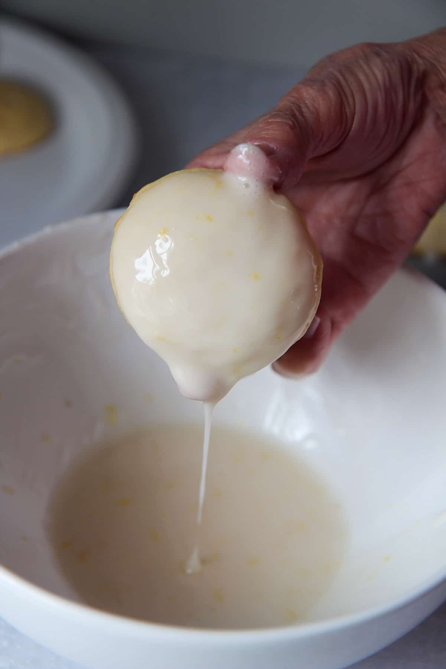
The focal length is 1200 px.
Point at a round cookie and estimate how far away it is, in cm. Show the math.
Location: (214, 275)
Opposite edges: (181, 171), (247, 374)
Span in the image = sqrt((247 - 181)^2 + (374 - 171)^2) = 213 px
True span ≈ 6.5 cm
Depth = focal length * true span / span in the image = 1200 * 6.5 / 213 = 36.6 cm
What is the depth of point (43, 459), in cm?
45.0
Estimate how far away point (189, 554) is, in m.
0.44
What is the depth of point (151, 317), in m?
0.37
